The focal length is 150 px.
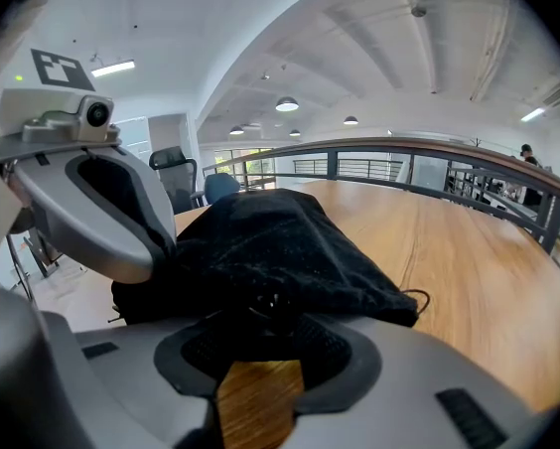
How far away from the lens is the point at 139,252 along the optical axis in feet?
0.16

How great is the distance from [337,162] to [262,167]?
6499 millimetres

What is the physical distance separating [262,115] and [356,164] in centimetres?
441.3

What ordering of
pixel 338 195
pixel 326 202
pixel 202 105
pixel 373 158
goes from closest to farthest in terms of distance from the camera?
pixel 326 202, pixel 338 195, pixel 202 105, pixel 373 158

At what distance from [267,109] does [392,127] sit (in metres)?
4.67

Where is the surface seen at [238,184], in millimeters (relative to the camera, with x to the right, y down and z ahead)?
(-484, -479, 1704)

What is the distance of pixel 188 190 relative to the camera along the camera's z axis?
1.24 m

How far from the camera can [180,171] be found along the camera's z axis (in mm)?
1184

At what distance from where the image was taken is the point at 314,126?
604.6 cm

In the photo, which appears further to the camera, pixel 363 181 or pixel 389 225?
pixel 363 181

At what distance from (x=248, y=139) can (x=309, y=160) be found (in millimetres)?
2915

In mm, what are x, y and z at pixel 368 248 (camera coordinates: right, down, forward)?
(128, 34, 198)

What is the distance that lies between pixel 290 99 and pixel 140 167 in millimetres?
3705

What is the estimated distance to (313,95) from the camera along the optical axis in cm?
429.9

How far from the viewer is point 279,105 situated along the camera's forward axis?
2.73 m

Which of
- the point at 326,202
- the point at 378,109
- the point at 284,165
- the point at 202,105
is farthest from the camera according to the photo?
the point at 284,165

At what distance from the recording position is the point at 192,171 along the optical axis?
1221mm

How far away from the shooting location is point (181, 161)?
45.43 inches

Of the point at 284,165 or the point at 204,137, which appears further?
the point at 284,165

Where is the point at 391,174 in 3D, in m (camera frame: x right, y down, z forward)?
(4.355, -1.960, 5.007)

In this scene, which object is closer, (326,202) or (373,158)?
(326,202)

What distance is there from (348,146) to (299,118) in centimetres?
679.3

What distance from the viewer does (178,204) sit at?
121.9cm
